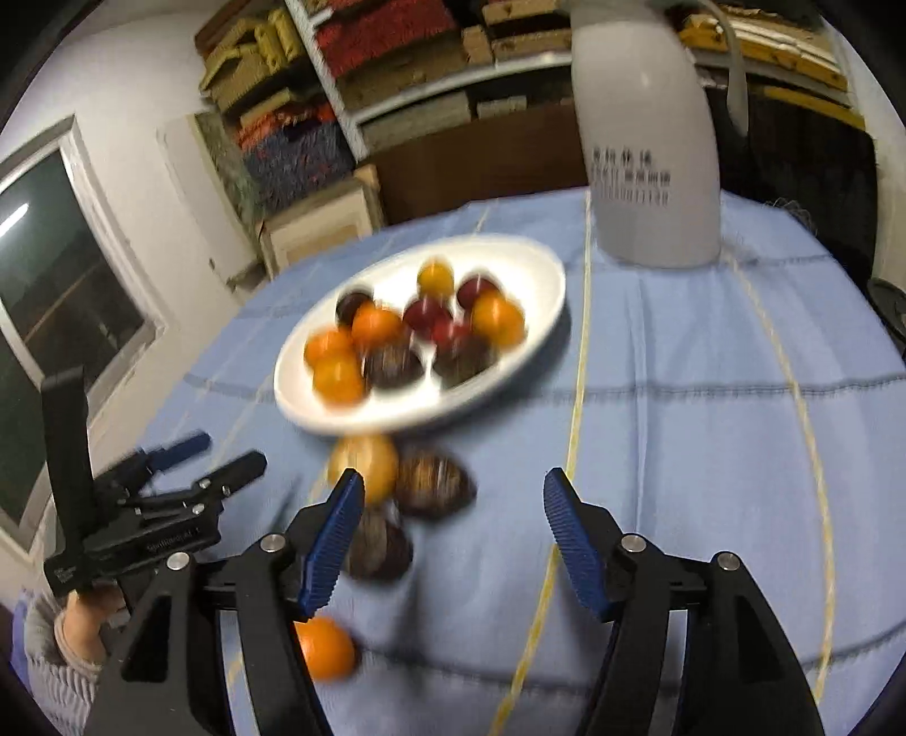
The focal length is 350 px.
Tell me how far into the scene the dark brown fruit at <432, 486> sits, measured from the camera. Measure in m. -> approx. 0.171 meters
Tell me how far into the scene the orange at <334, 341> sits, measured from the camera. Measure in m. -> approx. 0.267 meters
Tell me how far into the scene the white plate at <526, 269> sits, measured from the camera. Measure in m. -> approx. 0.293 meters
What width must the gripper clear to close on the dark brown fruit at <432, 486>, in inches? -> approx. 1.6 inches
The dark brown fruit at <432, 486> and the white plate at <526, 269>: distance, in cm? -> approx. 21.0 centimeters
